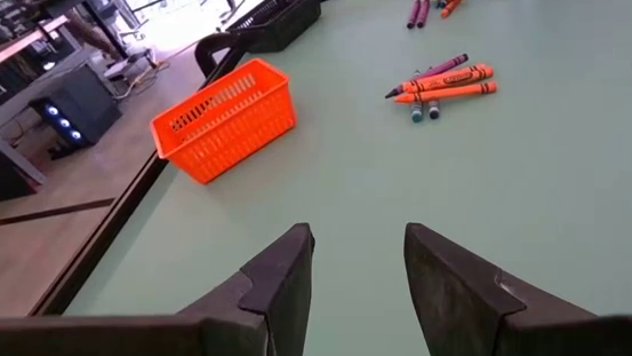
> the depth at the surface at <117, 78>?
About 3.042 m.
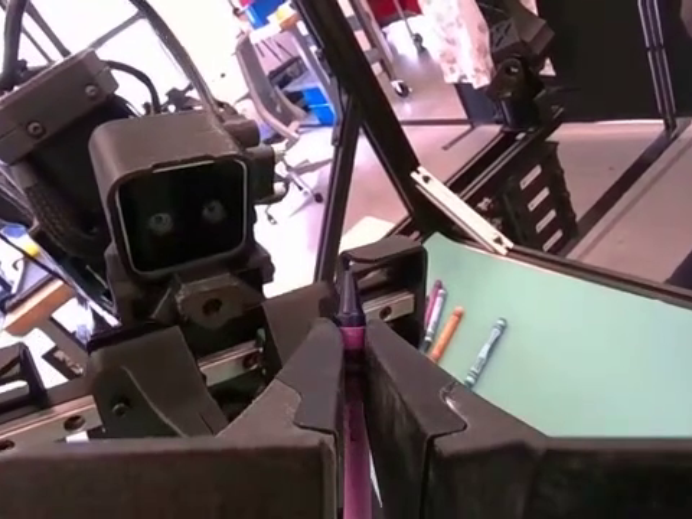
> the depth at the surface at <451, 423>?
About 0.062 m.
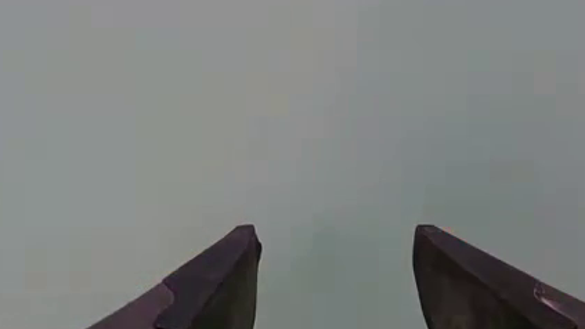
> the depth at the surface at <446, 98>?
About 0.162 m.
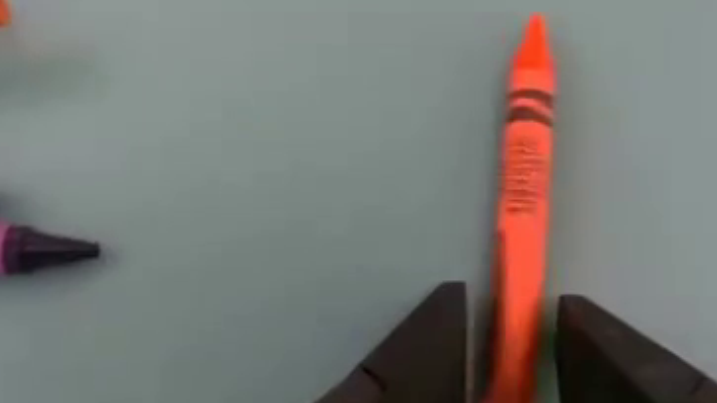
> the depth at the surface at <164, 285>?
About 0.100 m.
